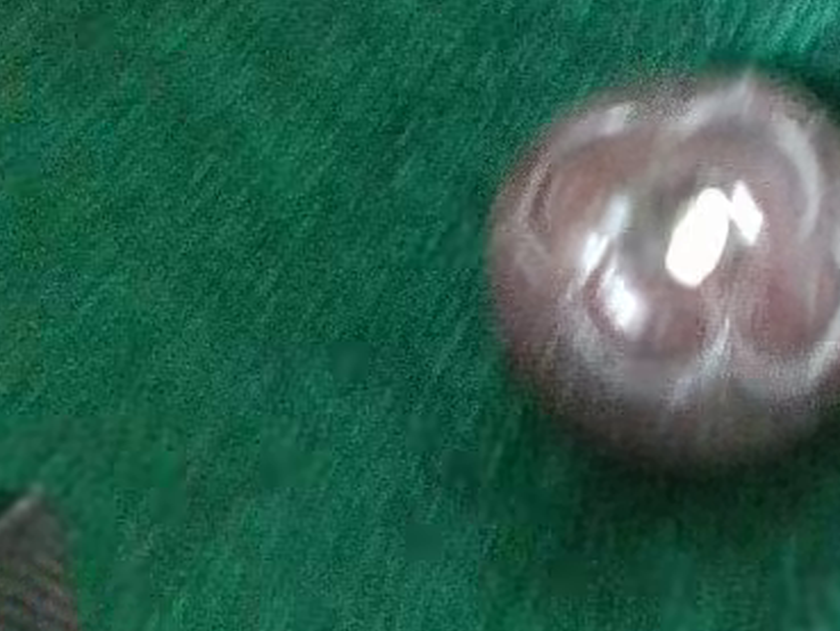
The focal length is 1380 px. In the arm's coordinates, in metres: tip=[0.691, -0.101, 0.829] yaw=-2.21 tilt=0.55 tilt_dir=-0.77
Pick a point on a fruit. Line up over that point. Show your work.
Fruit: at (693, 263)
Where the gripper would land: (531, 514)
Error right in the image ≈ 0.018 m
Error up in the image ≈ 0.036 m
Image right, in the arm's axes = (cos(yaw), sin(yaw)) = (cos(-2.21), sin(-2.21)) = (-0.597, -0.803)
Image up, in the arm's axes = (-sin(yaw), cos(yaw)) = (0.803, -0.597)
Move = error right × image right + error up × image up = 0.018 × (-0.597, -0.803) + 0.036 × (0.803, -0.597) = (0.018, -0.036) m
New position = tip + move = (0.691, -0.101) + (0.018, -0.036) = (0.709, -0.137) m
Length of the move = √(0.018² + (-0.036)²) = 0.040 m
Already lined up (within 0.02 m)? 0.040 ≥ 0.02, so no
